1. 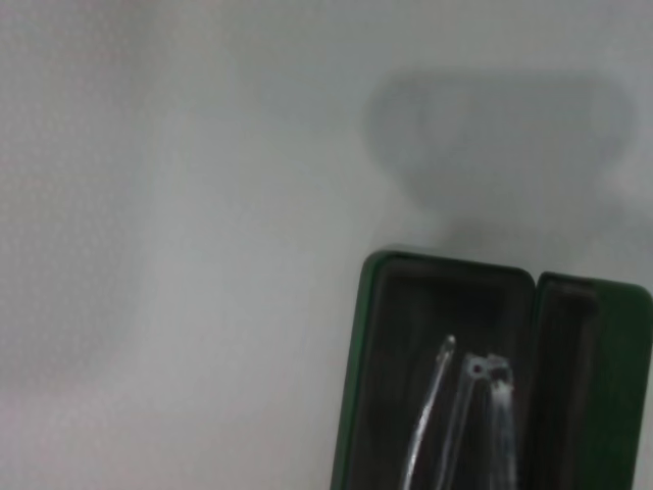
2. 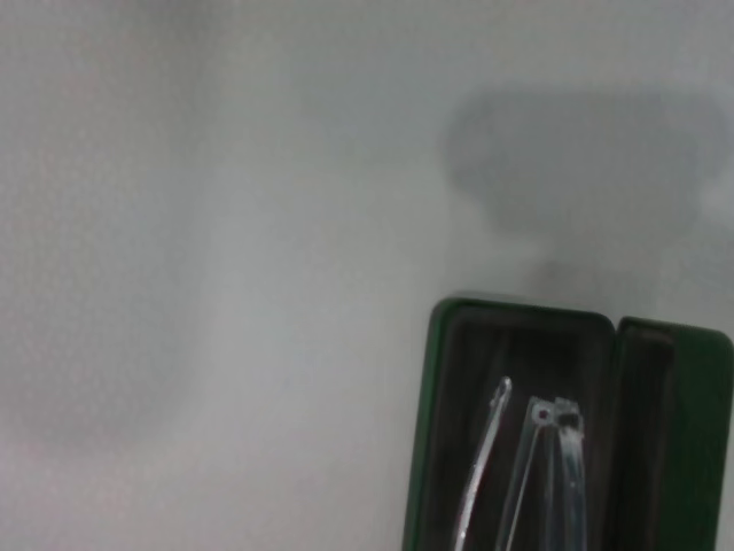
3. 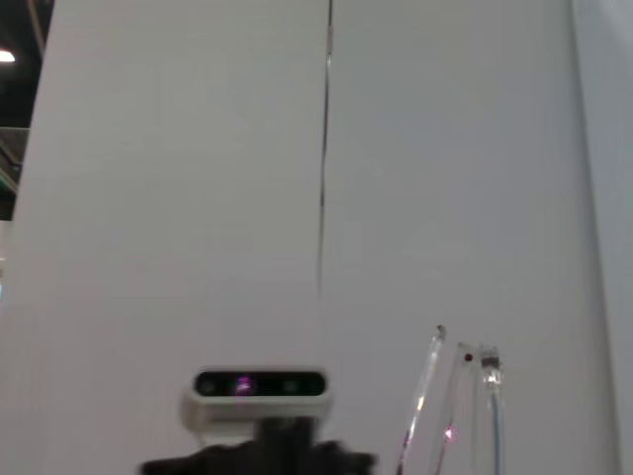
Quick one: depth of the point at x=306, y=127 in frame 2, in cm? 24.7 centimeters.
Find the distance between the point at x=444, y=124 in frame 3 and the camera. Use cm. 81.2 centimeters.
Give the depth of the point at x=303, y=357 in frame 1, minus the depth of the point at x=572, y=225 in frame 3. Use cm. -54.5 centimeters.
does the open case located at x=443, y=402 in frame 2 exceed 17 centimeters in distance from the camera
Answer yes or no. Yes.
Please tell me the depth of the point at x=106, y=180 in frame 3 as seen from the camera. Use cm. 78.7 centimeters.
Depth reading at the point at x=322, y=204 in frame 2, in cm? 24.9 centimeters.
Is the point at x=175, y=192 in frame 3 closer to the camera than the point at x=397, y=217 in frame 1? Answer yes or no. No.
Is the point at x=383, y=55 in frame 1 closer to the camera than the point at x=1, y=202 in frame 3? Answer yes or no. Yes.
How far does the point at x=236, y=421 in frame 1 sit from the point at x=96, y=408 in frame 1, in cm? 5.0 centimeters.
